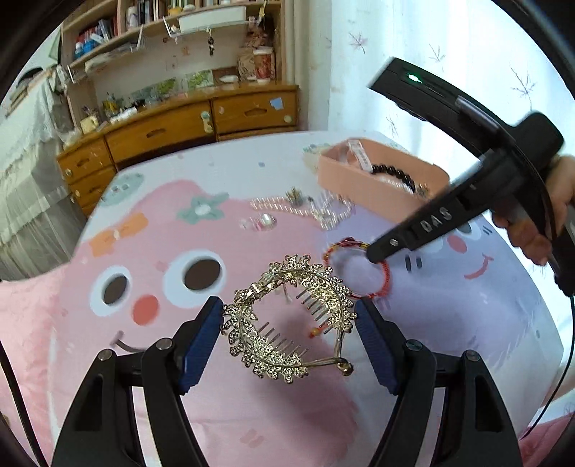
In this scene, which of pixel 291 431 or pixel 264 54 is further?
pixel 264 54

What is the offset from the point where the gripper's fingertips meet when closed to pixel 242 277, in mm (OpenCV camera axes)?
(-42, -4, 73)

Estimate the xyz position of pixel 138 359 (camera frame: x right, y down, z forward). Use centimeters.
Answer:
(-5.8, 4.5, 6.3)

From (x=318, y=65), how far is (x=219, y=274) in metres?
0.682

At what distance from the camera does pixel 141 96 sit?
899mm

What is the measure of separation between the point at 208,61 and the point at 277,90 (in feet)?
2.122

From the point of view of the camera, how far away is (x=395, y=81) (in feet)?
0.290

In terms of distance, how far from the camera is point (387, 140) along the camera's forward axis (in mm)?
455

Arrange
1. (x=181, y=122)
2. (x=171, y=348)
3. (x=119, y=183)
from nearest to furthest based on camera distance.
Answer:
1. (x=171, y=348)
2. (x=119, y=183)
3. (x=181, y=122)

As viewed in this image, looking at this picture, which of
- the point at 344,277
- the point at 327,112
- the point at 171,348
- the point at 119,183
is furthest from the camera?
the point at 327,112

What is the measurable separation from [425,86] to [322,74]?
0.603m

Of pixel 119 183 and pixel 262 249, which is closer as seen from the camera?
pixel 262 249

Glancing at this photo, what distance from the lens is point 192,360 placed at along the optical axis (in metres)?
0.070

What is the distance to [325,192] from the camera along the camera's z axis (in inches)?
11.56

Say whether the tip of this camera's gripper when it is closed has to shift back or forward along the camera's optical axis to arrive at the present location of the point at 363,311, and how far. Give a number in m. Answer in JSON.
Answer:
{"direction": "back", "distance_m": 0.031}

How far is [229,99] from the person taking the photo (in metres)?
0.692

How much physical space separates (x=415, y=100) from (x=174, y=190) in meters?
0.339

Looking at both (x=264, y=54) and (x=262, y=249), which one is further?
(x=264, y=54)

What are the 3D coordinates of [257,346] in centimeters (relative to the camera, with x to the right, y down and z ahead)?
(-1.6, 5.5, 11.0)

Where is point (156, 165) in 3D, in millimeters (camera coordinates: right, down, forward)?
(-273, -164, 386)

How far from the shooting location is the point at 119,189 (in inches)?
13.20

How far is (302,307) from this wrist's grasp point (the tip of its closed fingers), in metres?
0.056

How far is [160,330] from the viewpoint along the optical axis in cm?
16.4

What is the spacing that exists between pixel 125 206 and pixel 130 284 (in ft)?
0.576

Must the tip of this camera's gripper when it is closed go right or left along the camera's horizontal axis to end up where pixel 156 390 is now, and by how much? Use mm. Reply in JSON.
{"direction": "left", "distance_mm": 39}

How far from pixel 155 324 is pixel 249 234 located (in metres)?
0.137

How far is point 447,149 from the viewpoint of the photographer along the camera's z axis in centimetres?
31.1
